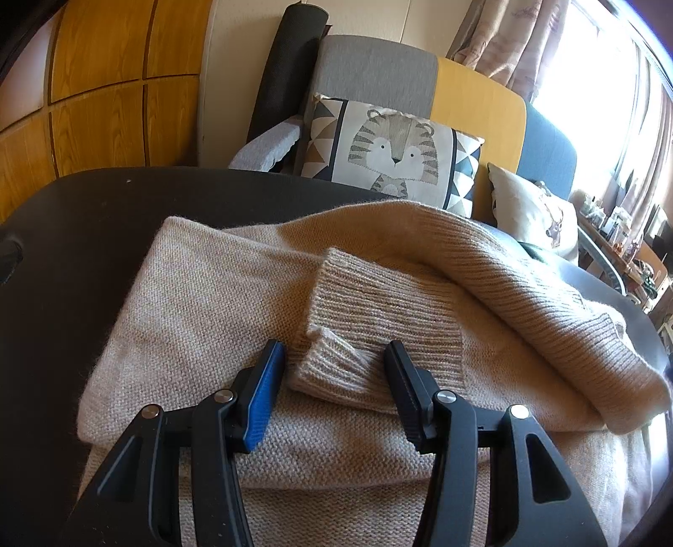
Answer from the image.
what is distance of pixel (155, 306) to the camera The z-distance from the camera to pixel (155, 306) is 0.112 m.
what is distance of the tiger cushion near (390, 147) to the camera The z-distance from the camera to the tiger cushion near (390, 147) is 0.603 m.
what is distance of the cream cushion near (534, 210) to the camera The z-distance from the camera to the cream cushion near (534, 210) is 0.630 m.
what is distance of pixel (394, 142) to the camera The z-distance from the camera to pixel (394, 142) is 0.600 m.
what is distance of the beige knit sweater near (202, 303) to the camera The z-distance from the camera to the beige knit sweater near (202, 303) is 0.122 m.
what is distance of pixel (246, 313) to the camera The z-distance from the camera to pixel (246, 313) is 0.124 m.
